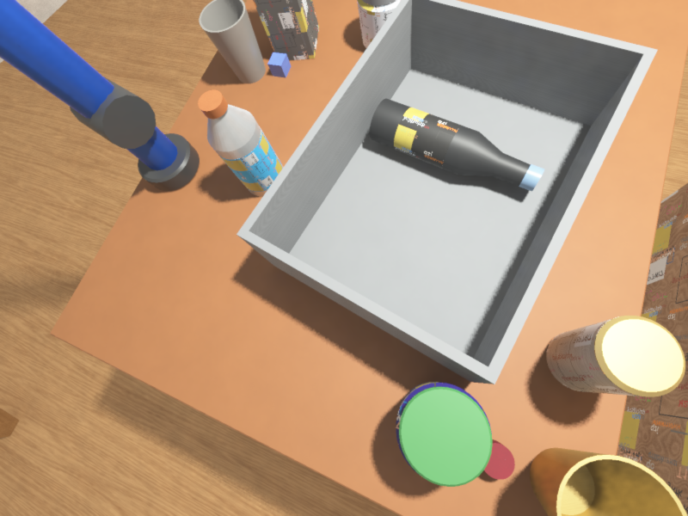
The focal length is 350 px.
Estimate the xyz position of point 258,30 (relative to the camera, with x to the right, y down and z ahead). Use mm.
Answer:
(-163, -432, 669)

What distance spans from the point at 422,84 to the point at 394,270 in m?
0.31

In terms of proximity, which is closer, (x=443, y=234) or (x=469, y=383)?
(x=469, y=383)

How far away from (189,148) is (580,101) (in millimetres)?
571

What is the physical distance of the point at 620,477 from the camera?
32.0cm

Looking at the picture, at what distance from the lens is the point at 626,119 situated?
0.49 m

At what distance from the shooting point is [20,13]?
33.8 cm

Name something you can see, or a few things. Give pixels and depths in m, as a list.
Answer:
- can (617,358): 0.293 m
- cylinder (500,462): 0.366 m
- block (279,64): 0.596 m
- cup (598,486): 0.356 m

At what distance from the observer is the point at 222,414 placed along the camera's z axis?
1.490 ft

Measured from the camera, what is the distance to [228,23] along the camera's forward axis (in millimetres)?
580

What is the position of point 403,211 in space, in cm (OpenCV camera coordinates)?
(8.4, -6.5, 49.7)

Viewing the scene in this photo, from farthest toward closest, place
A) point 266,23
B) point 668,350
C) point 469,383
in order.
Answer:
point 266,23, point 469,383, point 668,350

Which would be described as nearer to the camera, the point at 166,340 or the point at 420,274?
the point at 420,274

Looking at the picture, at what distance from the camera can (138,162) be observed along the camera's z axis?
0.57 m

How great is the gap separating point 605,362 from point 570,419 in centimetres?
13.4

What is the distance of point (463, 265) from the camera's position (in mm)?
459

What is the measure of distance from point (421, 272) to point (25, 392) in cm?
170.7

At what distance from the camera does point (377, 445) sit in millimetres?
412
